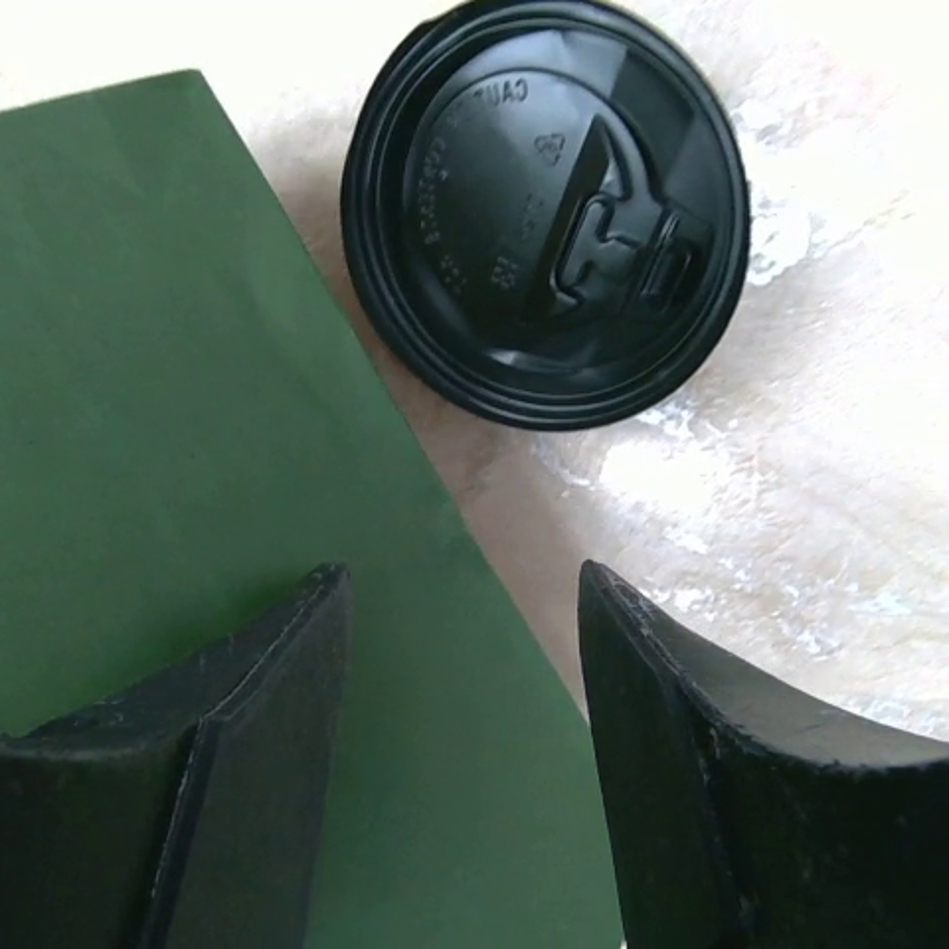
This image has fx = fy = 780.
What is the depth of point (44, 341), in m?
0.135
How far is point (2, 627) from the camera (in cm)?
12.6
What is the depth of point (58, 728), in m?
0.072
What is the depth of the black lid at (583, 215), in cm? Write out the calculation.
Physical size ≈ 9.2 cm
Edge pixels: (343, 215), (748, 215)
Size in the image = 748 − 343 = 405 px
Depth = focal length × physical size ÷ size in the image = 780 × 9.2 ÷ 405 = 17.7 cm
